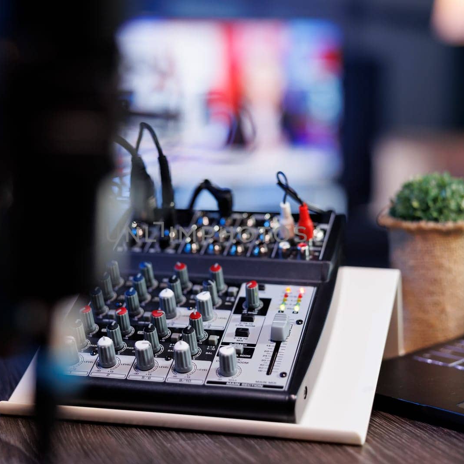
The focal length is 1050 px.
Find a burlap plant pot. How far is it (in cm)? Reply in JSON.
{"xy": [435, 276], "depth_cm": 87.4}
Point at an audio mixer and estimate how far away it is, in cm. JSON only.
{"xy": [207, 317], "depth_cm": 78.0}
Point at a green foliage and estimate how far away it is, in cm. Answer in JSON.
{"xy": [437, 200], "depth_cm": 86.8}
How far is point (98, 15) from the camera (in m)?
0.451
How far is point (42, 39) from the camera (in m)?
0.451
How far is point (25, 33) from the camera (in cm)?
45.2
